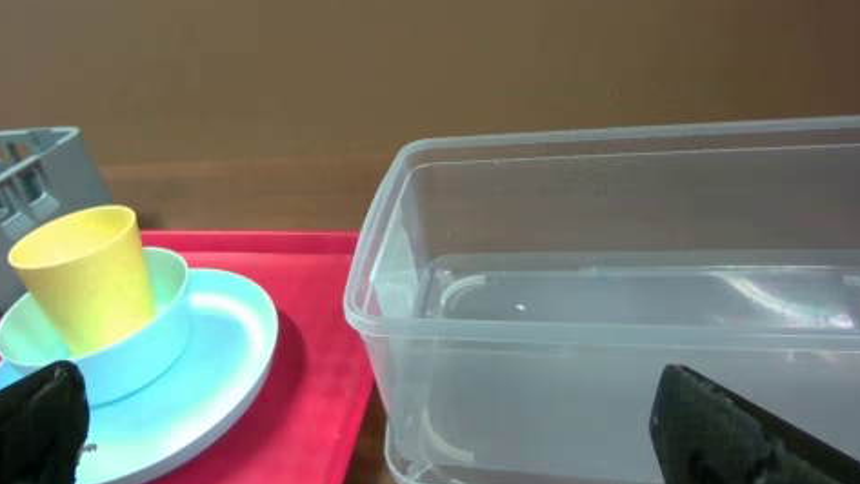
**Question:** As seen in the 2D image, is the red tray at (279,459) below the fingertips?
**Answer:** Yep.

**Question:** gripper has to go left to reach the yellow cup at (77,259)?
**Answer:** Yep.

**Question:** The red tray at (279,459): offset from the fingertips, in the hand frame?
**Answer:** Left by 47 mm; down by 186 mm; forward by 141 mm.

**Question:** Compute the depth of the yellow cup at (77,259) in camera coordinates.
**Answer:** 332 mm.

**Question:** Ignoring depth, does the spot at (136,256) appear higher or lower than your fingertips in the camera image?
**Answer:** Higher.

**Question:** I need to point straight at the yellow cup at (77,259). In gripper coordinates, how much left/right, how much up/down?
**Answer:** Left by 166 mm; down by 110 mm.

